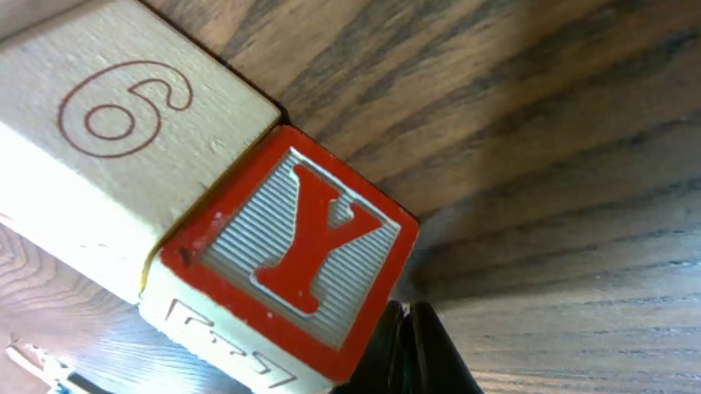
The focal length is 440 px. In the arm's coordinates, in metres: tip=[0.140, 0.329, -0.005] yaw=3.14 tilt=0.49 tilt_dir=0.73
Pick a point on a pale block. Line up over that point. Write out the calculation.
Pale block: pixel (117, 120)
Spot straight below the gripper: (411, 302)
Error right in the image ≈ -0.034 m
Error up in the image ≈ 0.056 m
Image right, in the arm's axes = (cos(yaw), sin(yaw)) = (cos(3.14), sin(3.14)) = (-1.000, 0.002)
Image up, in the arm's axes = (-sin(yaw), cos(yaw)) = (-0.002, -1.000)
Move = error right × image right + error up × image up = -0.034 × (-1.000, 0.002) + 0.056 × (-0.002, -1.000) = (0.034, -0.056) m
Goal = tip + move = (0.140, 0.329) + (0.034, -0.056) = (0.174, 0.273) m
Distance to move = √(0.034² + (-0.056)²) = 0.066 m
Lined up before the move (within 0.02 m)? 0.066 ≥ 0.02, so no
